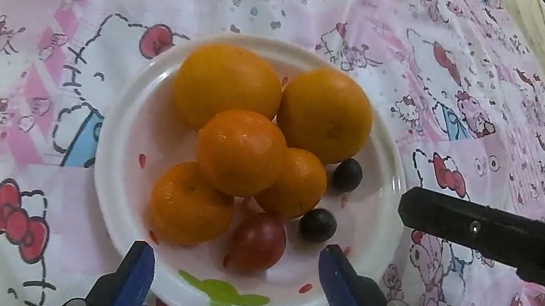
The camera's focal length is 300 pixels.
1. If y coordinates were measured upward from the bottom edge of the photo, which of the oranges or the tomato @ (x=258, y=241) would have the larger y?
the oranges
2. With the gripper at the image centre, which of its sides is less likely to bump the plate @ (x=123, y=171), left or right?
right
